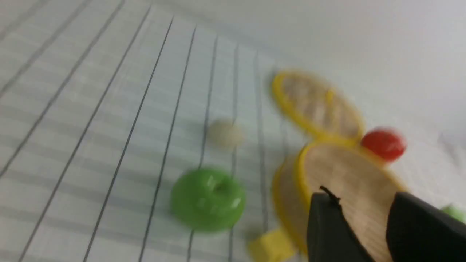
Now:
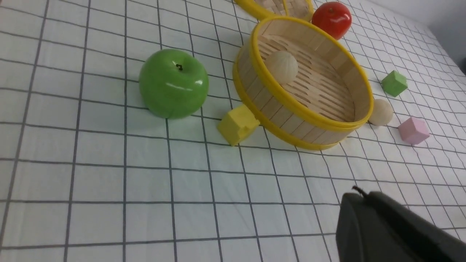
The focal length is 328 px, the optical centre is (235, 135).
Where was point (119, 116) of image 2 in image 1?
[142, 221]
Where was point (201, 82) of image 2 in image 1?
[236, 202]
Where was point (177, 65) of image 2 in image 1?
[213, 185]
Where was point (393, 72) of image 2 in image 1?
[449, 207]
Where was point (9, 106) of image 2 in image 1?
[32, 197]
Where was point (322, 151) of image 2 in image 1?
out of view
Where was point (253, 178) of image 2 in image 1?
out of view
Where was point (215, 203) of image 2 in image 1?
out of view
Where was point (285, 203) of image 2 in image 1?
out of view
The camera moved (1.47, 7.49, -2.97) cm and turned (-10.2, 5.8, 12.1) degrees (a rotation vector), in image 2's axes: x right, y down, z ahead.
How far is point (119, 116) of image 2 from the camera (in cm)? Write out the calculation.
Same point in image 1: (142, 221)
Lens distortion: small
With the camera's turn undone = (142, 221) rotated by (10.2, -5.8, -12.1) degrees = (123, 184)
Parallax in y = 184 - 116 = 68 px
Pixels from centre = 184 - 135 = 49 px
Depth = (focal length * move down - pixels from centre * move ahead) / parallax = (328 * 7.49 - 49 * (-2.97)) / 68 = (2456.72 - (-145.53)) / 68 = 2602.25 / 68 = 38.3 cm
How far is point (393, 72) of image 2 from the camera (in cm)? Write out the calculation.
Same point in image 1: (449, 207)
Lens distortion: small
With the camera's turn undone = (449, 207) rotated by (10.2, -5.8, -12.1) degrees = (406, 106)
Parallax in y = 106 - 72 = 34 px
Pixels from centre = 106 - 135 = -29 px
Depth = (focal length * move down - pixels from centre * move ahead) / parallax = (328 * 7.49 - (-29) * (-2.97)) / 34 = (2456.72 - 86.13) / 34 = 2370.59 / 34 = 69.7 cm
